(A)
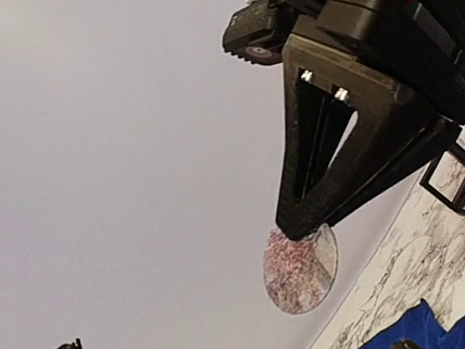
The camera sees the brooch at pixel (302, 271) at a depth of 140 mm.
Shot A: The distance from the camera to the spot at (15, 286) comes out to 602 mm.
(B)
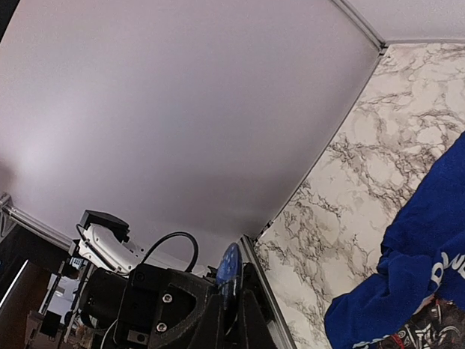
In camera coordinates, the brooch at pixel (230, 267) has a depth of 103 mm.
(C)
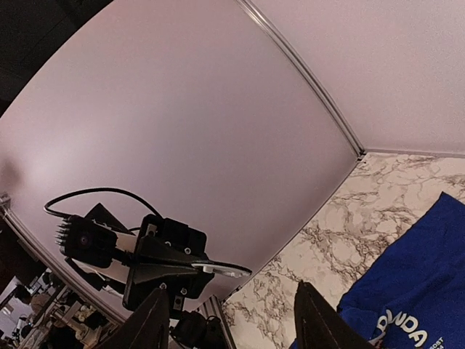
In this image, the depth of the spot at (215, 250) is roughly 762 mm.
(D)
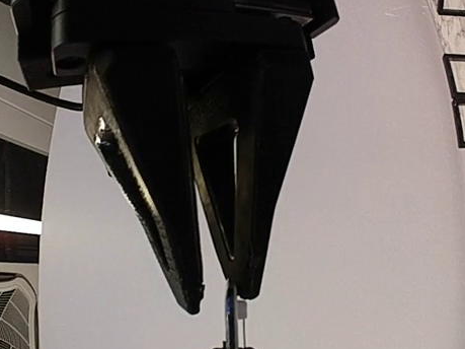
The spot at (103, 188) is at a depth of 733 mm.
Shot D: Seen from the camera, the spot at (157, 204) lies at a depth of 85 mm.
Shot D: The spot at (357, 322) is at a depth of 547 mm.
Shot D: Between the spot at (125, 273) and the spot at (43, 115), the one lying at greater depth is the spot at (43, 115).
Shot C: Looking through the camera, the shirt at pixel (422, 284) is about 299 mm away.
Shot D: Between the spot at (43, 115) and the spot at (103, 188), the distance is 1672 mm.
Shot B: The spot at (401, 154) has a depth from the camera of 422 mm.
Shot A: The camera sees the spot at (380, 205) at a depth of 628 mm.
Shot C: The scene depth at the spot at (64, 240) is 166 mm.
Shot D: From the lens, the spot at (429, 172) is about 568 mm away.
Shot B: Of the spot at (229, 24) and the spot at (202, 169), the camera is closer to the spot at (229, 24).
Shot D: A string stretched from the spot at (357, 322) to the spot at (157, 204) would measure 582 mm.
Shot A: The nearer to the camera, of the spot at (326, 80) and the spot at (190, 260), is the spot at (326, 80).
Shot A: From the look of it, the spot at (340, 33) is 83 mm from the camera.
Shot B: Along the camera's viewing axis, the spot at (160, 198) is 689 mm out.
